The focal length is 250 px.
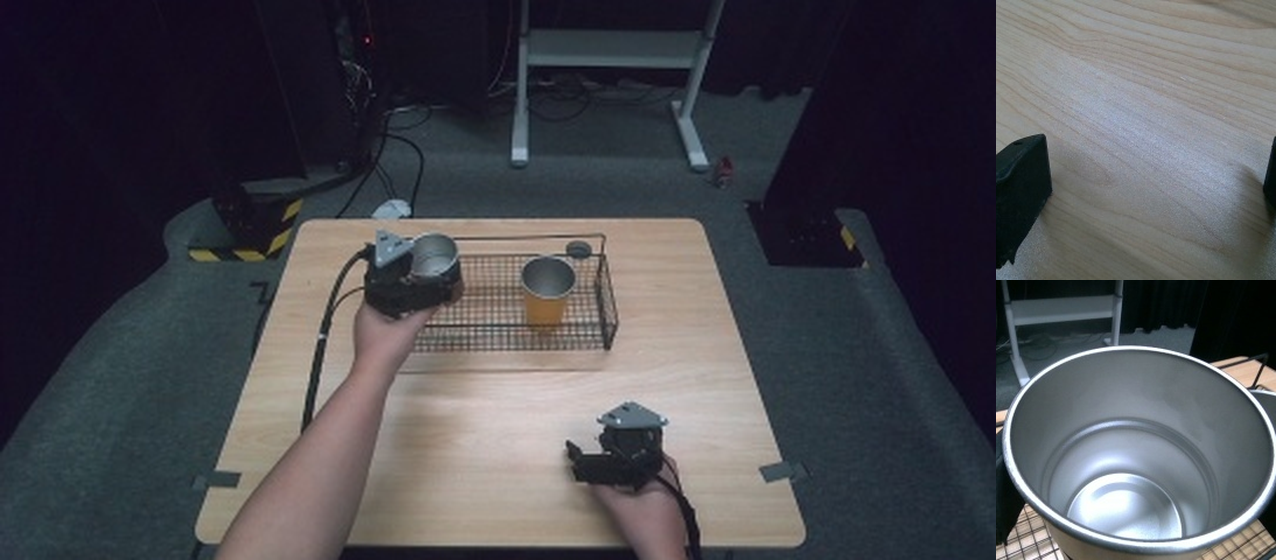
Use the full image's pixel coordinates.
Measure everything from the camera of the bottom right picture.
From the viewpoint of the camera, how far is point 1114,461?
11.4 cm

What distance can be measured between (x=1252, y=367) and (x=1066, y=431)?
550mm

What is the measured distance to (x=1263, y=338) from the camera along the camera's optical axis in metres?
1.203

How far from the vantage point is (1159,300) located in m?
2.223

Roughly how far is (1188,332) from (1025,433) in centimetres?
255.2

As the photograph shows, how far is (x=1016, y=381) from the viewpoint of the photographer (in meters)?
1.461

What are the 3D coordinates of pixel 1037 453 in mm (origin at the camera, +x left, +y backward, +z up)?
(32, -79, -11)

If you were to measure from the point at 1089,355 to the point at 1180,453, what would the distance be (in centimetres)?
5.3

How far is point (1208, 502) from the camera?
94 millimetres

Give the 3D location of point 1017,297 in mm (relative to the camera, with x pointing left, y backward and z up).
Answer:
(790, -1599, 823)

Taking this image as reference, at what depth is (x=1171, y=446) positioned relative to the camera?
107 millimetres

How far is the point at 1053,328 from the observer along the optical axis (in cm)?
195.3

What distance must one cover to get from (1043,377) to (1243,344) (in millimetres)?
1393

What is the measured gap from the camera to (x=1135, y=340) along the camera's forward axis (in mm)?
2160

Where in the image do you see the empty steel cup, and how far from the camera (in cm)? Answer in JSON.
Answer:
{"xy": [1132, 472], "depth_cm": 11.7}

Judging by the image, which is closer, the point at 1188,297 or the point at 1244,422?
the point at 1244,422

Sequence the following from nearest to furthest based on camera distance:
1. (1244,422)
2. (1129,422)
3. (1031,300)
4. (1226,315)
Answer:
(1244,422) → (1129,422) → (1226,315) → (1031,300)

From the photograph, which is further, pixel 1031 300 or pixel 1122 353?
pixel 1031 300
